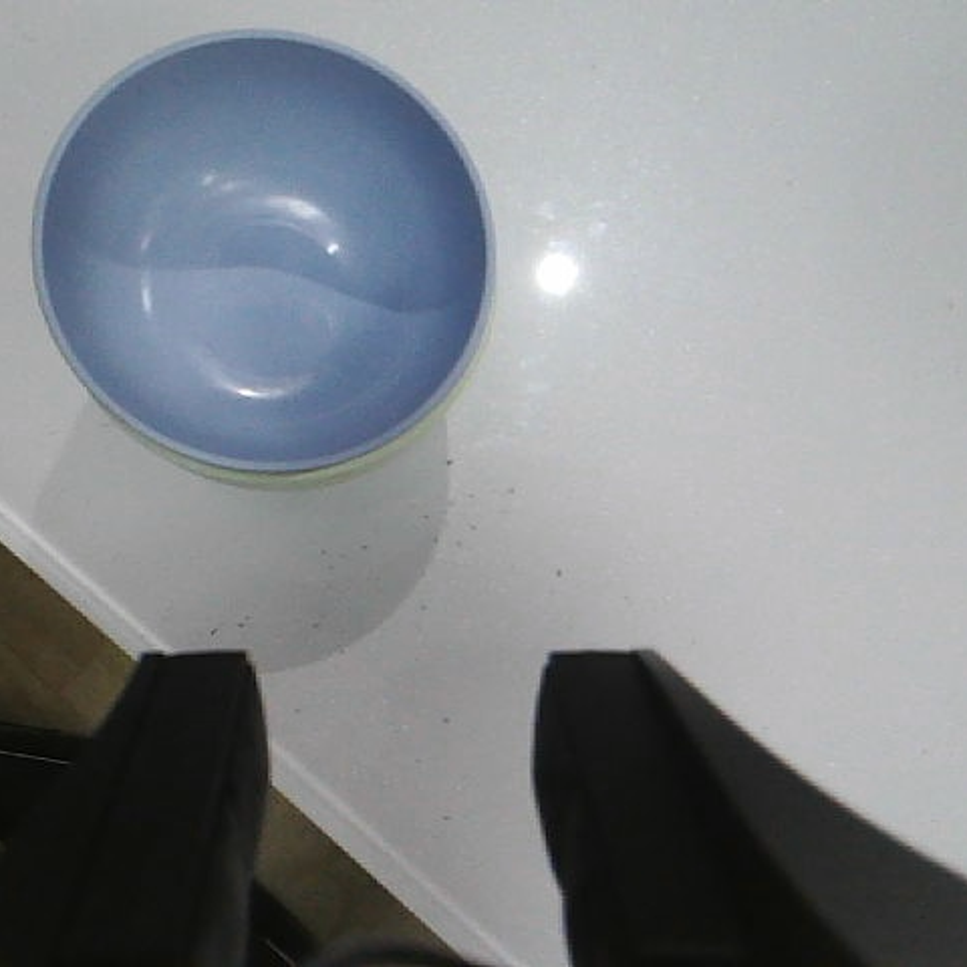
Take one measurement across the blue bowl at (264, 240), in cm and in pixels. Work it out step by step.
Physical size ≈ 13.5 cm
Edge pixels: (35, 252), (488, 252)
Size in pixels = 488 - 35 = 453 px
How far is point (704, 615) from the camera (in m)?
0.33
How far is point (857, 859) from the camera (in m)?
0.08
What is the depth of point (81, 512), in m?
0.34
